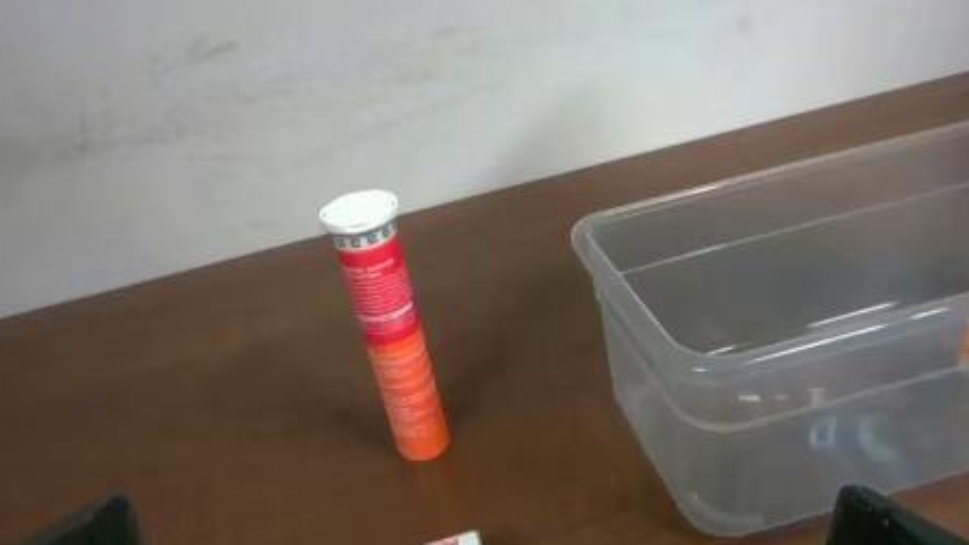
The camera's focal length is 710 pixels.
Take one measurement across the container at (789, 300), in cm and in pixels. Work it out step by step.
Physical size ≈ 16.1 cm
Opposite edges: (851, 150), (941, 477)
Size in the image = √((941 − 851)² + (477 − 150)²) = 339 px
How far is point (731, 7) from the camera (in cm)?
63.0
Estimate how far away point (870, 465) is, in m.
0.28
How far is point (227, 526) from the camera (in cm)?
34.3
